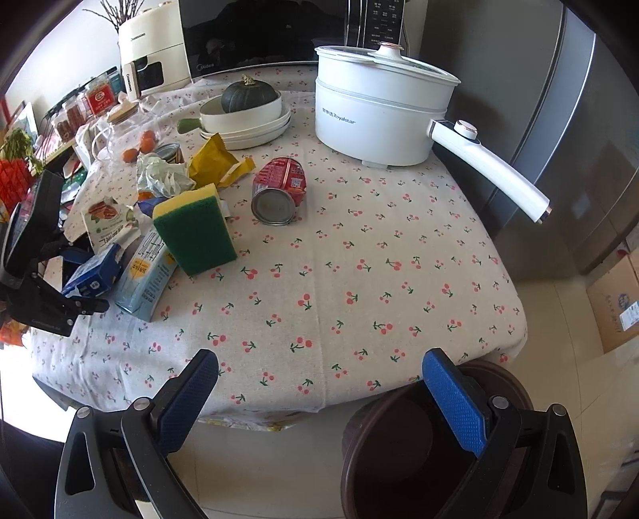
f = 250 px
Q: Work out how far the point at [394, 471] is from the camera's viewpoint. Report lengths in millimetres. Roughly is fine. Digits only.
A: 363
Q: At what distance from the camera does the point at [290, 84] appear in millimetres? Roughly is fine. Digits only.
A: 425
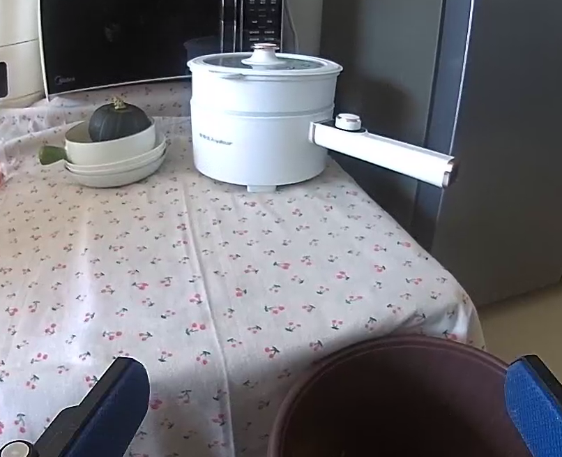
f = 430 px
Q: Work out how far the point at [261, 49] is from the camera's viewpoint. Report lengths in millimetres. Roughly is fine. Digits only.
A: 606
Q: At what distance from the camera does the point at [410, 271] appear in millimetres? Roughly is fine. Digits only.
A: 449
